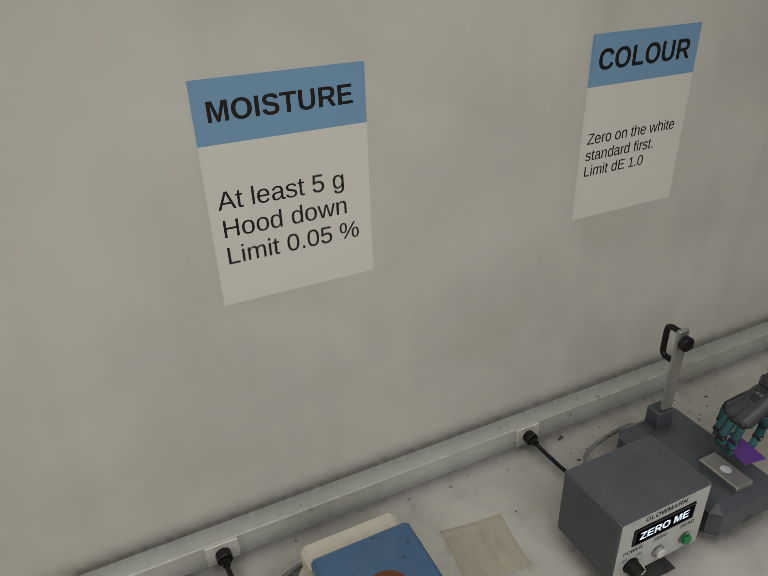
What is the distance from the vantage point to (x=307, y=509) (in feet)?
4.66

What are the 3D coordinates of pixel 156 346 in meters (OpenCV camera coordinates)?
(-0.408, 0.105, 1.161)

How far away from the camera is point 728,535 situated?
139.4 cm

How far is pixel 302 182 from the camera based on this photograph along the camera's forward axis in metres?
1.15

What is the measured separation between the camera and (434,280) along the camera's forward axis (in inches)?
54.25

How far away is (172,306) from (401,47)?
605mm

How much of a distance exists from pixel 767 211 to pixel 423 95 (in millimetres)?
1174

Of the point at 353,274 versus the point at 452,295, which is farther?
the point at 452,295

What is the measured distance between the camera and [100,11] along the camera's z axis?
90.6 cm

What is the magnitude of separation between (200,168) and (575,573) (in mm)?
1075

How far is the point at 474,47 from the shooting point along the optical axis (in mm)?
1184

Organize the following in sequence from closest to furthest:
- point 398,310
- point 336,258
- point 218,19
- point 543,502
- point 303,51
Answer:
point 218,19 < point 303,51 < point 336,258 < point 398,310 < point 543,502

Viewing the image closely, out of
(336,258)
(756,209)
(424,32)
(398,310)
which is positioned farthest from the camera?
(756,209)

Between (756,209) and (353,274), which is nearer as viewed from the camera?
(353,274)

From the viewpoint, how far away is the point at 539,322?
157.9cm

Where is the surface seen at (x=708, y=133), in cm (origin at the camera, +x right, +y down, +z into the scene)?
(78.0, -37.1, 155.5)

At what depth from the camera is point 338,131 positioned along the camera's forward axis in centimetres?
113.7

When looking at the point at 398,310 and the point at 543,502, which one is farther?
the point at 543,502

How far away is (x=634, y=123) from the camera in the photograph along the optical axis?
143.5 centimetres

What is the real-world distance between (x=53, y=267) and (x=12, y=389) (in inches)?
9.07

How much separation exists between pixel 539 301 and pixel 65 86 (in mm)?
1083

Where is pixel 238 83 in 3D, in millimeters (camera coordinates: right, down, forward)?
(-231, -325, 1028)

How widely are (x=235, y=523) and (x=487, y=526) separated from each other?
0.55 m
